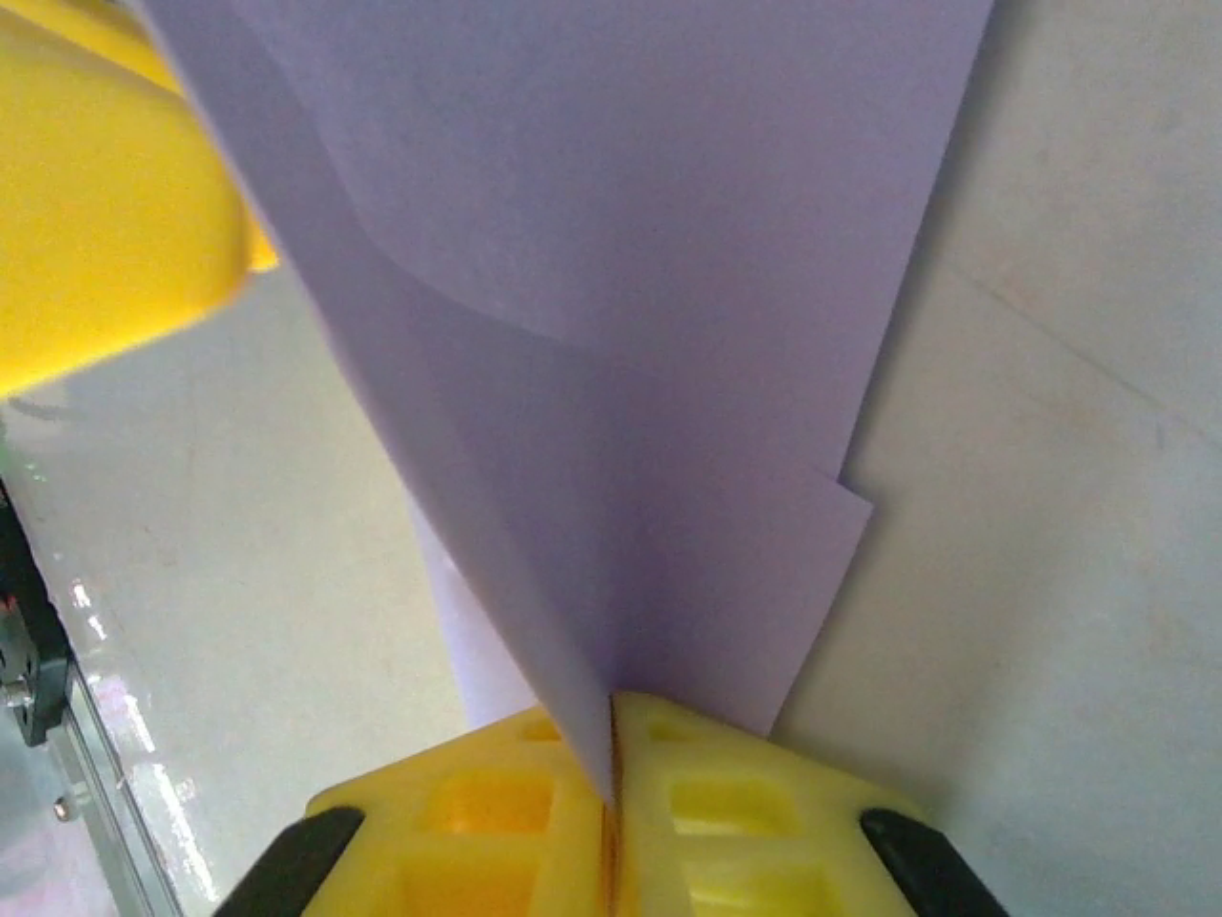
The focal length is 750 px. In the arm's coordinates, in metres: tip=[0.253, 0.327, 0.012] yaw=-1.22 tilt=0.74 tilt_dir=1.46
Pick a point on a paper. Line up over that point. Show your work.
Paper: pixel (596, 239)
Spot straight below the gripper: (624, 722)
Offset right in the picture ~ -0.001 m
Offset up in the picture ~ 0.059 m
Picture right, in the arm's axes = (cos(yaw), sin(yaw)) = (cos(-1.22), sin(-1.22)) = (0.344, -0.939)
Picture up, in the arm's axes = (-sin(yaw), cos(yaw)) = (0.939, 0.344)
Move = offset right * picture right + offset up * picture up = -0.001 * (0.344, -0.939) + 0.059 * (0.939, 0.344) = (0.055, 0.021) m
New position = tip + move = (0.253, 0.327) + (0.055, 0.021) = (0.308, 0.348) m
Distance to move = sqrt(0.055**2 + 0.021**2) = 0.059 m
Lined up to begin with (within 0.02 m)? 0.059 >= 0.02, so no
